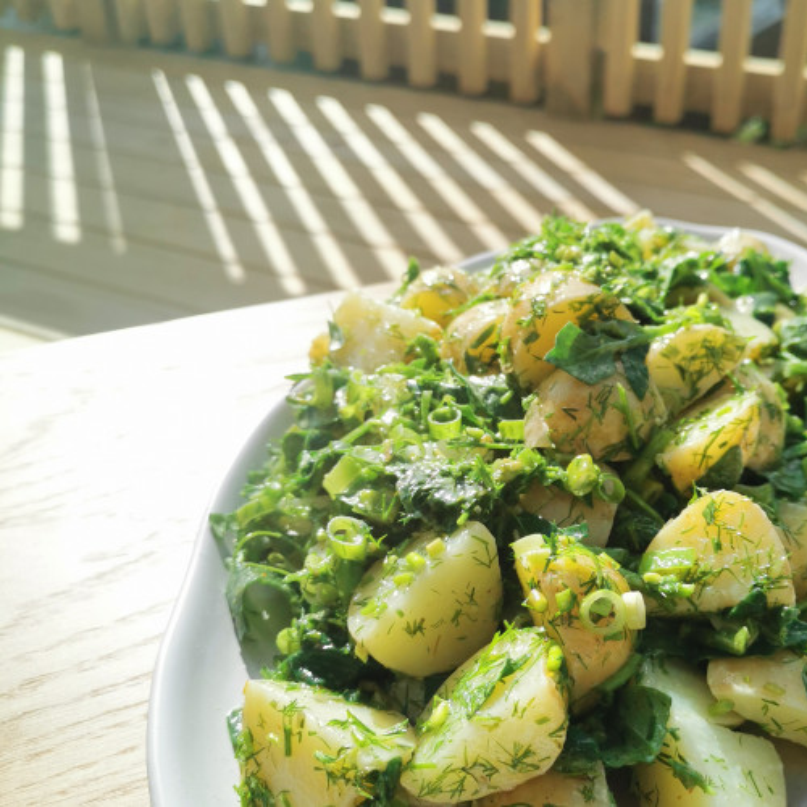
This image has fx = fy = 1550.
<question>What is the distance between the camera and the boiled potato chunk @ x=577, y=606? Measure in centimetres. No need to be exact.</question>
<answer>~37 centimetres</answer>
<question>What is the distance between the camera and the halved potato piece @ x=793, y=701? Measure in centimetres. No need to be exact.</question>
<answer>~38 centimetres</answer>
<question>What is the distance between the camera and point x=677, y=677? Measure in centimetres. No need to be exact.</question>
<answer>~39 centimetres</answer>
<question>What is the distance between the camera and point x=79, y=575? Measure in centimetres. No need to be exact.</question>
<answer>~48 centimetres</answer>
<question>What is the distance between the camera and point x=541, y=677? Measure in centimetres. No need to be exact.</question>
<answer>~36 centimetres</answer>
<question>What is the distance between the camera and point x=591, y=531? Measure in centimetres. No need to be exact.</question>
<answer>~42 centimetres</answer>
